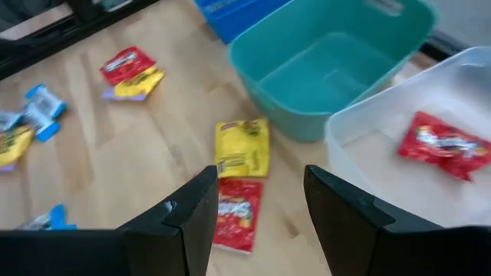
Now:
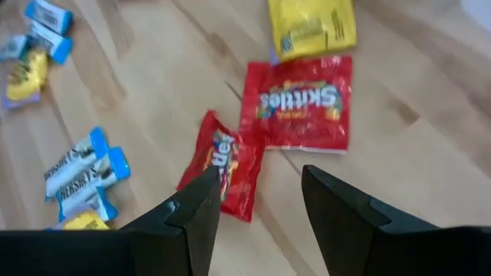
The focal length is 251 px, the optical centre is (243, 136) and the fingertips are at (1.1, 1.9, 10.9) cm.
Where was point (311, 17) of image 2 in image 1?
[240, 153]
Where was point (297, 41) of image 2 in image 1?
[228, 167]
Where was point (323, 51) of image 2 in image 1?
[245, 176]
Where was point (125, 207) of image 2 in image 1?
out of view
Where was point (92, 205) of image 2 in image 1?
out of view
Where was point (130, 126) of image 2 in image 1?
[90, 207]
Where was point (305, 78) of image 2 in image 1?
[231, 193]
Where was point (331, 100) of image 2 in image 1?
[244, 213]
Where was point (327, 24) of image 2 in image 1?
[249, 160]
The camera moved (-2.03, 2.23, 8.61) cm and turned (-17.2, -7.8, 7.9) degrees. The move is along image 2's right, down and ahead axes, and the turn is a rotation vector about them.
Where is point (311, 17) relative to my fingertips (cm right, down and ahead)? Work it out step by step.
In image 1: (240, 153)
Lens distortion: small
Without the rotation = (240, 153) rotated by (17.2, 7.8, -7.9) degrees = (272, 74)
Disparity in y = 74 - 17 = 57 px
Pixels from centre = 74 - 136 = -62 px
Depth = (focal length × move down - pixels from centre × move ahead) / disparity = (251 × 2.23 - (-62) × 8.61) / 57 = (559.73 - (-533.82)) / 57 = 1093.55 / 57 = 19.2 cm
Right of the camera = (x - centre x) × depth / focal length = (311 - 243) × 19.2 / 251 = 5.2 cm
Down from the camera = (y - centre y) × depth / focal length = (17 - 136) × 19.2 / 251 = -9.1 cm
Offset = (right, down, depth) - fingertips = (5.2, -9.1, 19.2) - (1.1, 1.9, 10.9) = (4.1, -11.0, 8.3) cm
Would the fingertips close on that exact spot? no
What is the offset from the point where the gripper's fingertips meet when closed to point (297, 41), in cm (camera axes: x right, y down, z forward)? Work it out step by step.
In image 1: (228, 167)
Lens distortion: small
Without the rotation = (228, 167) rotated by (17.2, 7.8, -7.9) degrees = (262, 91)
Disparity in y = 91 - 41 = 50 px
Pixels from centre = 91 - 136 = -45 px
Depth = (focal length × move down - pixels from centre × move ahead) / disparity = (251 × 2.23 - (-45) × 8.61) / 50 = (559.73 - (-387.45)) / 50 = 947.18 / 50 = 18.9 cm
Right of the camera ≈ 4.1 cm
Down from the camera ≈ -7.3 cm
Offset = (right, down, depth) - fingertips = (4.1, -7.3, 18.9) - (1.1, 1.9, 10.9) = (3.0, -9.2, 8.0) cm
Would the fingertips close on that exact spot? no
